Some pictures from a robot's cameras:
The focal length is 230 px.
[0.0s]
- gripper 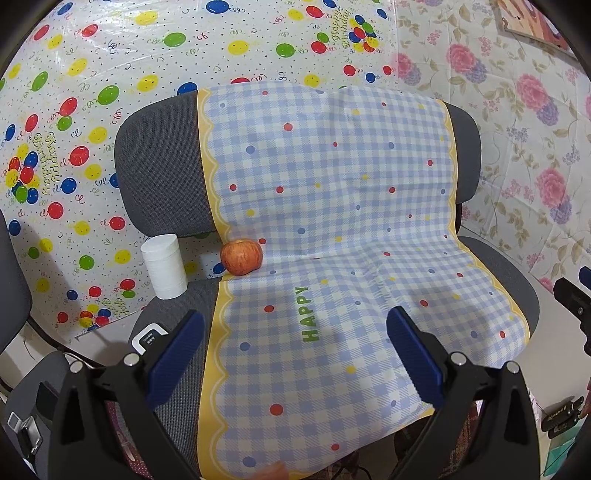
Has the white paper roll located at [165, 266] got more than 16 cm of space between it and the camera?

yes

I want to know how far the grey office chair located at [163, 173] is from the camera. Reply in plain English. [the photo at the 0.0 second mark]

The grey office chair located at [163, 173] sits about 34.5 cm away.

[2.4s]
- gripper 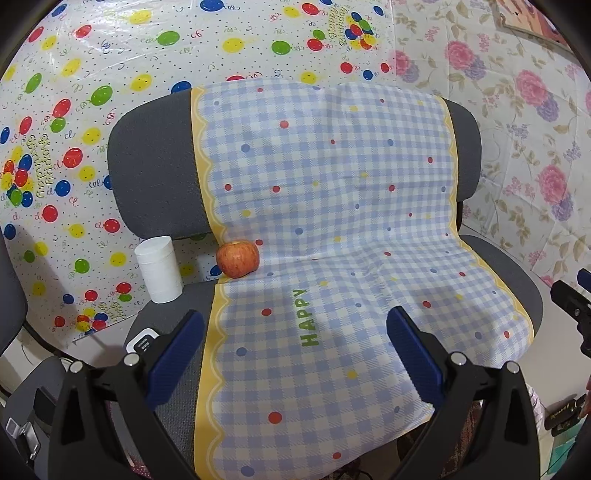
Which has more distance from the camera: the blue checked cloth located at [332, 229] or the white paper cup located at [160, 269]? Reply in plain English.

The blue checked cloth sits farther back.

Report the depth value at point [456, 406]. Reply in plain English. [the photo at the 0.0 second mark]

The camera is 4.1 cm from point [456, 406].

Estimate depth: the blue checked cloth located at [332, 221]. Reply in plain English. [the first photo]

The blue checked cloth located at [332, 221] sits about 46.2 cm away.

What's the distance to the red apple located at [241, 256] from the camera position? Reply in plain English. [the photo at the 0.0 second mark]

Depth: 41.0 cm.

